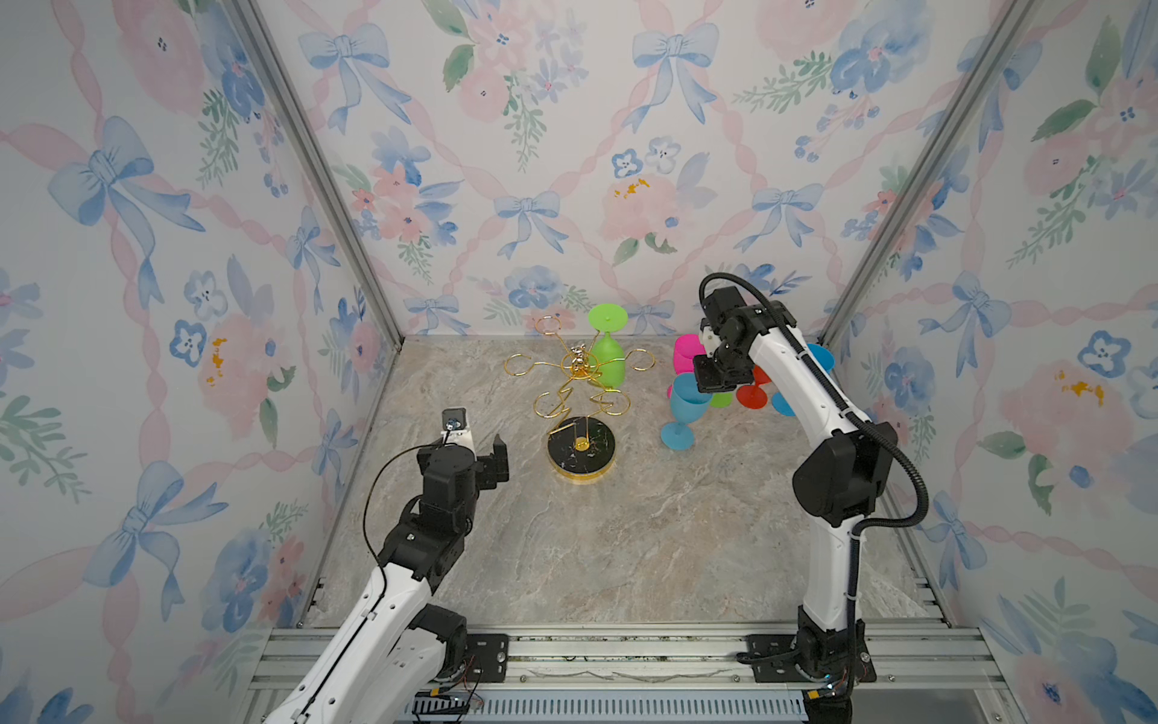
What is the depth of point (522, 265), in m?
1.09
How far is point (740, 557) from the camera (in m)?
0.87
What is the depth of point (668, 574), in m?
0.85
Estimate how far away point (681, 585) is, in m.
0.84
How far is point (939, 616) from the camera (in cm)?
82.8
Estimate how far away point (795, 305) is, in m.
1.19
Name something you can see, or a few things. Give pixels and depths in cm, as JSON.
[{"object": "gold wire glass rack", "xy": [581, 447], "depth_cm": 99.9}]
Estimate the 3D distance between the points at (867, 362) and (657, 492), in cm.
62.5
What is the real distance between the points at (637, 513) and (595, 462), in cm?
14.0
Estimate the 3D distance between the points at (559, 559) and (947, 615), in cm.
74.3
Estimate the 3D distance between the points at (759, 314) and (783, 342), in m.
0.06
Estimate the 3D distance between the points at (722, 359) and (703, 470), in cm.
32.1
